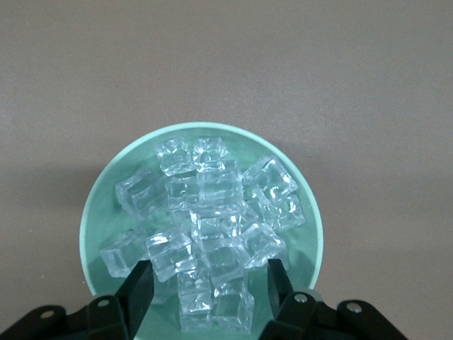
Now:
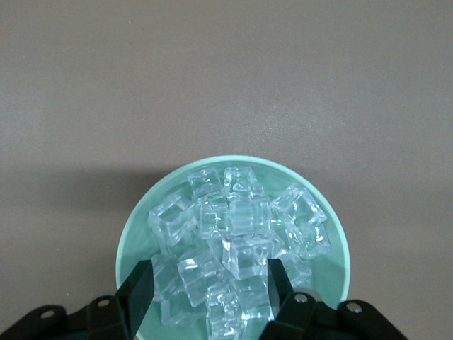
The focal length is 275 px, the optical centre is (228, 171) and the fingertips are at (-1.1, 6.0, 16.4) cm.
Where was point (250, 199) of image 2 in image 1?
[221, 170]
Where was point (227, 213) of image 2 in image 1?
[196, 185]
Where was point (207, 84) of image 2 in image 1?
[178, 56]
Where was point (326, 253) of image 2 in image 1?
[300, 226]
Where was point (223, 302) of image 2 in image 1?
[194, 277]
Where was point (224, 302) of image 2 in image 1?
[195, 277]
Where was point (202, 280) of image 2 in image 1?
[170, 254]
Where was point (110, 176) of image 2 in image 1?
[82, 154]
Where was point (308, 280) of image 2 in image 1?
[282, 254]
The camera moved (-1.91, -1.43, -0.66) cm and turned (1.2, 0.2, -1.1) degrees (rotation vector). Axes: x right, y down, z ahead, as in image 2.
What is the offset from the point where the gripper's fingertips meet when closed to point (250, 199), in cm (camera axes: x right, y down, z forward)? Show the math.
In image 1: (221, 170)
Lens distortion: small
With the camera's turn undone = (221, 170) rotated by (-1.2, -0.2, 1.1) degrees = (220, 176)
Disparity in x = 220 - 250 = -30 px
Pixels from centre = 220 - 228 = -8 px
Depth = (focal length * move right - pixels from centre * move ahead) / disparity = (275 * (-1.91) - (-8) * (-0.66)) / (-30) = (-525.25 - 5.28) / (-30) = -530.53 / (-30) = 17.7 cm
Right of the camera = (x - centre x) * depth / focal length = (250 - 228) * 17.7 / 275 = 1.4 cm
Down from the camera = (y - centre y) * depth / focal length = (199 - 171) * 17.7 / 275 = 1.8 cm
Offset = (right, down, depth) - fingertips = (1.4, 1.8, 17.7) - (-1.1, 6.0, 16.4) = (2.5, -4.2, 1.3) cm
Between the fingers? no
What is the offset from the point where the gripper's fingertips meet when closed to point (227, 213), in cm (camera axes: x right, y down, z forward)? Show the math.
In image 1: (196, 185)
Lens distortion: small
With the camera's turn undone = (196, 185) rotated by (-1.2, -0.2, 1.1) degrees = (195, 190)
Disparity in x = 195 - 227 = -32 px
Pixels from centre = 195 - 228 = -33 px
Depth = (focal length * move right - pixels from centre * move ahead) / disparity = (275 * (-1.91) - (-33) * (-0.66)) / (-32) = (-525.25 - 21.78) / (-32) = -547.03 / (-32) = 17.1 cm
Right of the camera = (x - centre x) * depth / focal length = (227 - 228) * 17.1 / 275 = -0.1 cm
Down from the camera = (y - centre y) * depth / focal length = (213 - 171) * 17.1 / 275 = 2.6 cm
Offset = (right, down, depth) - fingertips = (-0.1, 2.6, 17.1) - (-1.1, 6.0, 16.4) = (1.0, -3.4, 0.7) cm
Between the fingers? no
